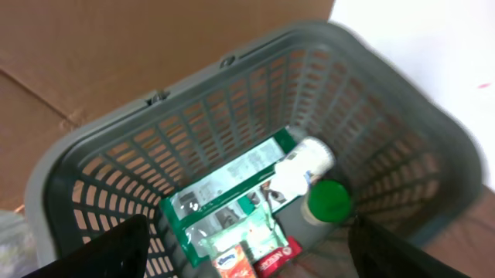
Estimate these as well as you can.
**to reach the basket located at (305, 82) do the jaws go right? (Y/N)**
Y

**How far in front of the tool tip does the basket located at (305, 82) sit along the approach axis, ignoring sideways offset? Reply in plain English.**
For the fingertips to be even with the basket located at (305, 82), the arm must advance 0.356 meters.

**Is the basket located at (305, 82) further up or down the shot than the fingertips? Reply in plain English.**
The basket located at (305, 82) is further up in the shot.

